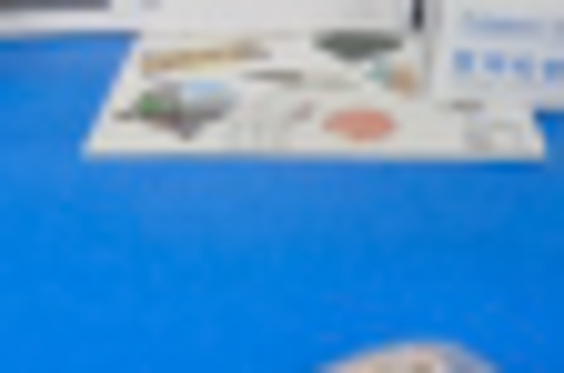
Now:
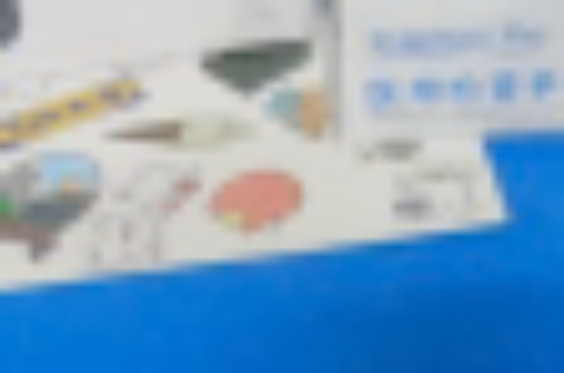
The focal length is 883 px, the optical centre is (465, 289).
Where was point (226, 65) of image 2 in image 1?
[333, 44]
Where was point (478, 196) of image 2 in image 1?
[527, 145]
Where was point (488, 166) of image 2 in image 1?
[535, 129]
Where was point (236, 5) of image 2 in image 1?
out of view
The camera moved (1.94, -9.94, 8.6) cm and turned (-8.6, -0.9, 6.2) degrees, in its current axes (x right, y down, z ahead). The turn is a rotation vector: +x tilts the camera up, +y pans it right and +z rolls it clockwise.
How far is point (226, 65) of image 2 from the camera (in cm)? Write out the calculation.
Match in image 1: (333, 44)
Lens distortion: too large to triangulate
Depth ≈ 36.2 cm
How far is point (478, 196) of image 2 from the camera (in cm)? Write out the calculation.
Match in image 1: (527, 145)
Lens distortion: small
With the camera's turn undone = (527, 145) rotated by (8.6, 0.9, -6.2) degrees = (520, -3)
Shift in y = -3 − 196 = -199 px
Pixels from centre = -3 − 289 = -292 px
Depth = (focal length × move down − pixels from centre × move ahead) / shift = (883 × (-9.94) − (-292) × 8.6) / (-199) = (-8777.02 − (-2511.2)) / (-199) = -6265.82 / (-199) = 31.5 cm
